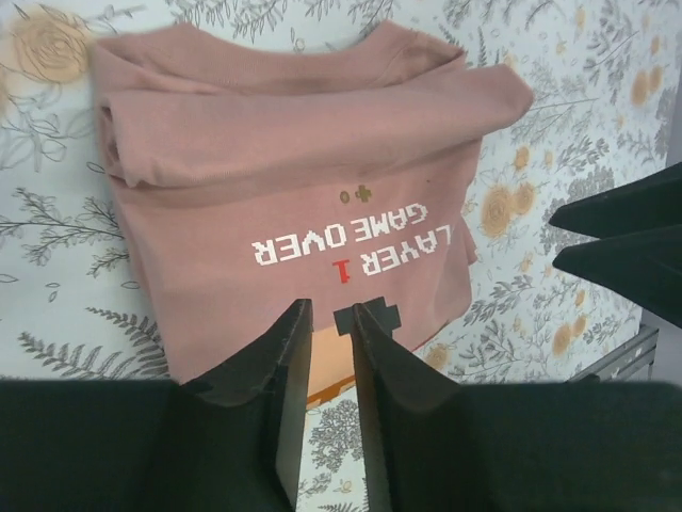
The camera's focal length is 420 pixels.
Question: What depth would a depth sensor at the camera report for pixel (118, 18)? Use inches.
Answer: 7.3

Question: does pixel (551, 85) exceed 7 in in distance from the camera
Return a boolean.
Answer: true

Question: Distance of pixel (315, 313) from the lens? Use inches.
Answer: 8.9

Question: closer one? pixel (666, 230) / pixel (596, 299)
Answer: pixel (666, 230)

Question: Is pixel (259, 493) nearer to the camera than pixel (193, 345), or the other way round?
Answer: pixel (259, 493)

